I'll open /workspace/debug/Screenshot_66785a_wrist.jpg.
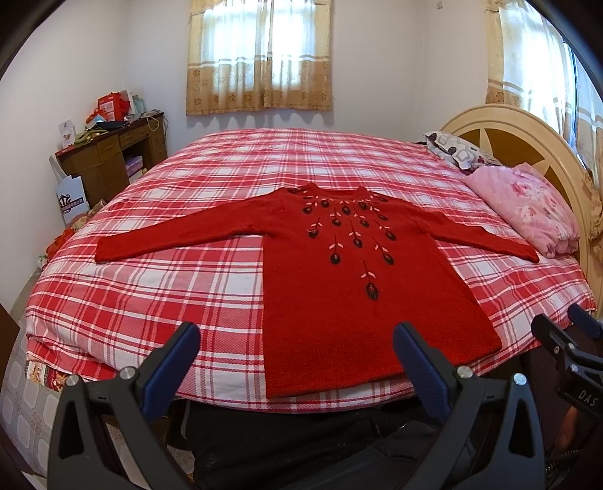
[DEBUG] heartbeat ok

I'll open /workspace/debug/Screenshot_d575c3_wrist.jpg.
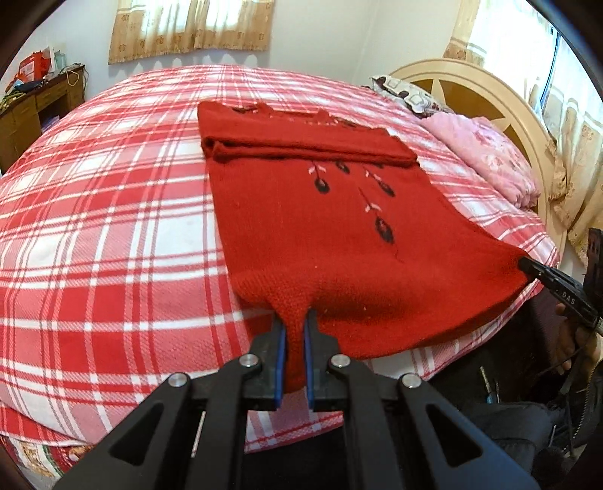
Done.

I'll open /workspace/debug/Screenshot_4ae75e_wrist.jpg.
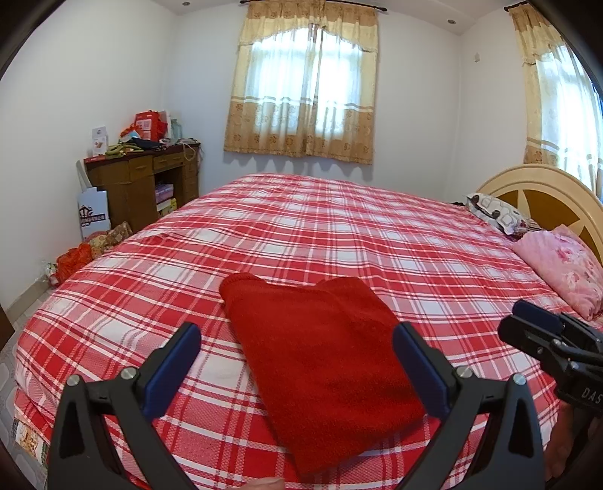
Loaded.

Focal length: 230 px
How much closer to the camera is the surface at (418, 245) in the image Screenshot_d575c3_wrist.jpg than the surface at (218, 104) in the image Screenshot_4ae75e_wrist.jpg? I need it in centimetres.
159.8 cm.
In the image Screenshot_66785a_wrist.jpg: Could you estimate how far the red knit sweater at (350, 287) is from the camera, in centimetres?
33.0 cm.
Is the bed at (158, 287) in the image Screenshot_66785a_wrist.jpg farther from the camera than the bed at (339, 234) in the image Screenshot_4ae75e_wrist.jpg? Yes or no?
No.
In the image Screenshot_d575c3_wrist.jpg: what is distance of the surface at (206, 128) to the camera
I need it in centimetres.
24.3 cm.
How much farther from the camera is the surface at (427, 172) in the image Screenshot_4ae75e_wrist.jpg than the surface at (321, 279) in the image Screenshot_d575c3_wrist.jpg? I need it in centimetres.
173.0 cm.
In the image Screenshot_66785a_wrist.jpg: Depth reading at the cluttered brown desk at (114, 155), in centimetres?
119.7 cm.
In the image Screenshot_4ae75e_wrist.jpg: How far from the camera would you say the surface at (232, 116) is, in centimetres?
180.5 cm.
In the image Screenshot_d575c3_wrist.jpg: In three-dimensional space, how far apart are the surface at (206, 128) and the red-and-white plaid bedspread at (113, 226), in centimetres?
16.7 cm.
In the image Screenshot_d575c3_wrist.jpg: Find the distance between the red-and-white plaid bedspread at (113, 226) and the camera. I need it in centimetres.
15.8 cm.
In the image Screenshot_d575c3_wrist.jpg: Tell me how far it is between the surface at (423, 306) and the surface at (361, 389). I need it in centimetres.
12.8 cm.
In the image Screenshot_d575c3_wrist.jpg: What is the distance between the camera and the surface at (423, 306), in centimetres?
16.1 cm.
